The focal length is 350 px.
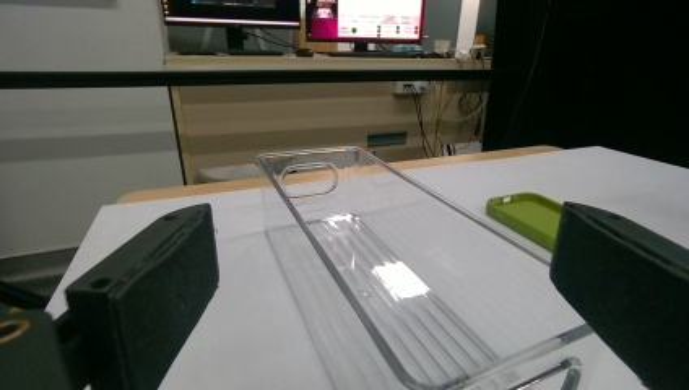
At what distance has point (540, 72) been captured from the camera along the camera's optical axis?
1.444 m

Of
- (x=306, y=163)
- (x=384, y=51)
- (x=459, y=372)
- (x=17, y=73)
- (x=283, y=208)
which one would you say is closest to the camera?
(x=459, y=372)

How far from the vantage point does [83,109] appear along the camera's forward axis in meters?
1.180

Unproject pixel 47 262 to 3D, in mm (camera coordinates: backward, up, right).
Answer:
(-1297, -257, -1102)

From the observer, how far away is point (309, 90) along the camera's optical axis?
4.823 ft

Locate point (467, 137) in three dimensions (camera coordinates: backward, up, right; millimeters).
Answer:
(-1890, 303, 663)

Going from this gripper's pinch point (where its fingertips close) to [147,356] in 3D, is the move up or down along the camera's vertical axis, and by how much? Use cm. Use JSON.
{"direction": "down", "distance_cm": 2.2}

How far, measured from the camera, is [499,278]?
0.645ft

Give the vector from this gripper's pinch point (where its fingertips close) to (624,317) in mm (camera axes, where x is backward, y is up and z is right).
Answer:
(42, -19, 46)

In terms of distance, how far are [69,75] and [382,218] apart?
992mm

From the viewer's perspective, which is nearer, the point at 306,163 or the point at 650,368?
the point at 650,368

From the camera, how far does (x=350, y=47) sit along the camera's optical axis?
187.1 centimetres

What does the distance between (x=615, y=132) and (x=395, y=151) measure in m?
0.889

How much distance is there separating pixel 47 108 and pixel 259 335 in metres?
1.356

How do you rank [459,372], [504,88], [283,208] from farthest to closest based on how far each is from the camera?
[504,88] → [283,208] → [459,372]

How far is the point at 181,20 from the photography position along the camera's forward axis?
154.6 cm

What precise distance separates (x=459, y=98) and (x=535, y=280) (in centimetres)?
175.3

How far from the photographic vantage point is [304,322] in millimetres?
222

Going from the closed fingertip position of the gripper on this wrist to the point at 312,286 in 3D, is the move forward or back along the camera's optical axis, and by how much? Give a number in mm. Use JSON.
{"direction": "forward", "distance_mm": 93}

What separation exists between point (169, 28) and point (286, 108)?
86.0cm

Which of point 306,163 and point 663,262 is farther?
point 306,163

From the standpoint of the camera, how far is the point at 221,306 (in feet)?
0.780

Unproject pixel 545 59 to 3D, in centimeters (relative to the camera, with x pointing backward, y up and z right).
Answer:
(-142.0, 54.6, 81.8)

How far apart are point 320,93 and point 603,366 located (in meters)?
1.420

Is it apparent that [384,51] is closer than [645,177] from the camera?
No

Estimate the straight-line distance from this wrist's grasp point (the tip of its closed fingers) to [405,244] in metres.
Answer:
0.179

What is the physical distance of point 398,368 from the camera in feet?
0.339
